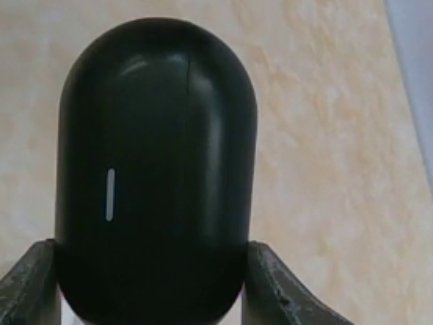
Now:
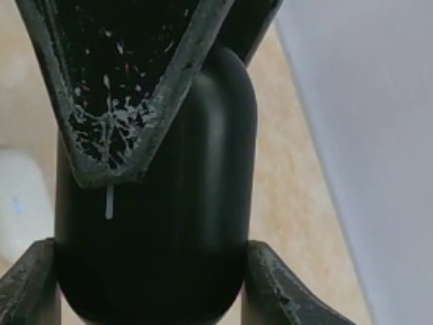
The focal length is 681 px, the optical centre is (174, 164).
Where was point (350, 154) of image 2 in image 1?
out of view
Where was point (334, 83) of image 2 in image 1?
[431, 25]
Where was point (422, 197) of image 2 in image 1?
out of view
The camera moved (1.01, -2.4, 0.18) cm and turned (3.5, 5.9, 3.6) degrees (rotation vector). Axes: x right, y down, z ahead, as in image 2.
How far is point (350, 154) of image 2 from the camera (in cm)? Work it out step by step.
In image 1: out of view, so can't triangulate
Estimated depth ~ 63.5 cm
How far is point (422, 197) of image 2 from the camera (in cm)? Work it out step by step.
In image 1: out of view, so can't triangulate
Estimated depth ~ 59.6 cm
